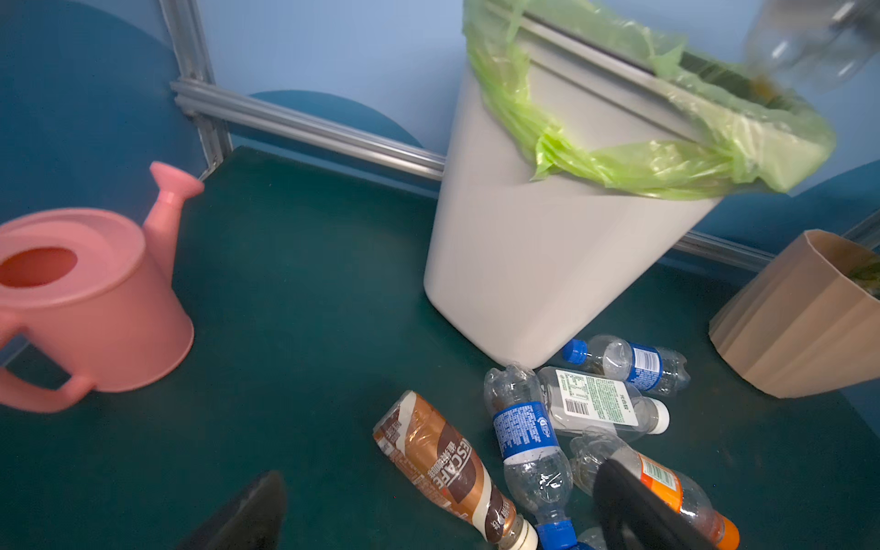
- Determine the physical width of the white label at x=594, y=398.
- 5.1 cm
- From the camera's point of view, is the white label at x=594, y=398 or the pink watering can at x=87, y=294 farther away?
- the white label
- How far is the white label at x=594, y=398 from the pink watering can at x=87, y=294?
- 45.5 cm
